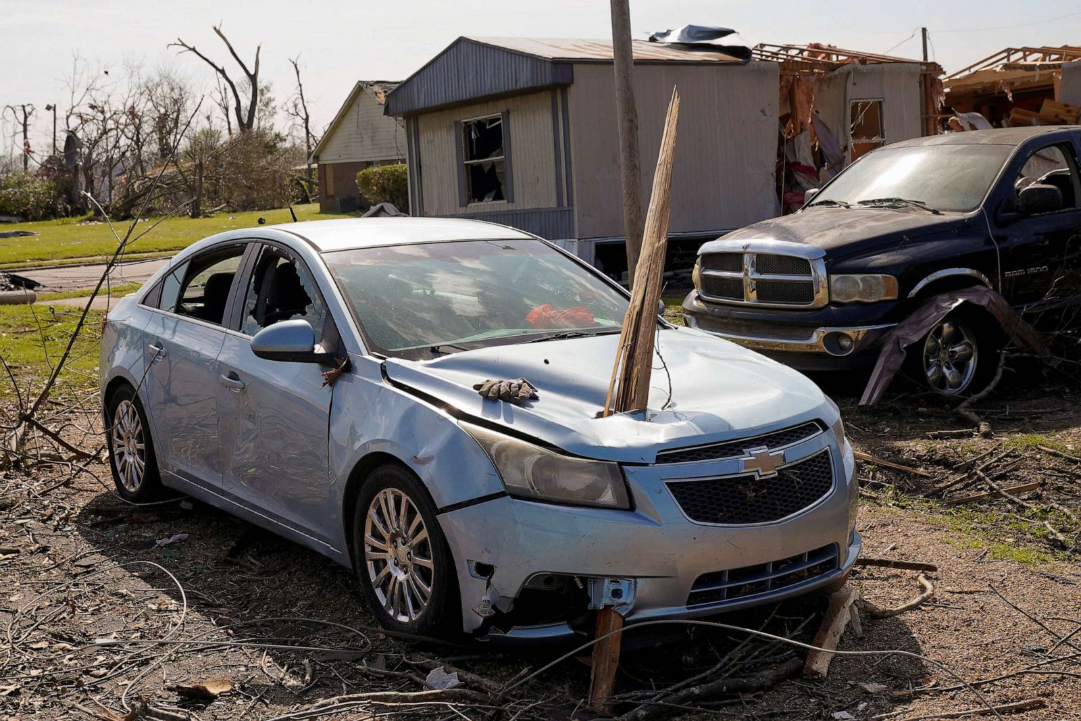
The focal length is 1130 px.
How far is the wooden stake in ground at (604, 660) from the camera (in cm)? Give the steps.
Endpoints: (610, 607), (598, 714)
True size ~ 35.7 cm
Apparent size = sqrt((610 - 598)**2 + (714 - 607)**2) = 108 px
Depth = focal length * true size / apparent size = 1130 * 35.7 / 108 = 373.5 cm
